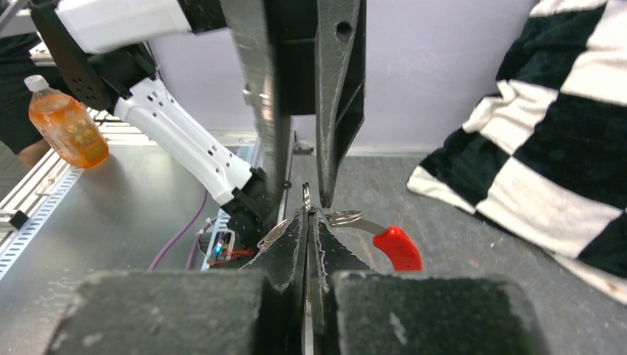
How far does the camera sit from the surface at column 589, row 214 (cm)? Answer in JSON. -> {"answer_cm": 47.1}
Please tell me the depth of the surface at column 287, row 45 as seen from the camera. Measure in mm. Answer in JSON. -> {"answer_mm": 176}
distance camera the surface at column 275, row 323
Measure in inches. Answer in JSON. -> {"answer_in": 1.8}
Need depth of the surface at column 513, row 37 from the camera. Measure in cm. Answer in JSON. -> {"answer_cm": 60.6}
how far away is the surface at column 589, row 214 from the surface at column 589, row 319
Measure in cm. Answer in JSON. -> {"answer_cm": 15.6}
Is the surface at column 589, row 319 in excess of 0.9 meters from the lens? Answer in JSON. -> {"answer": false}
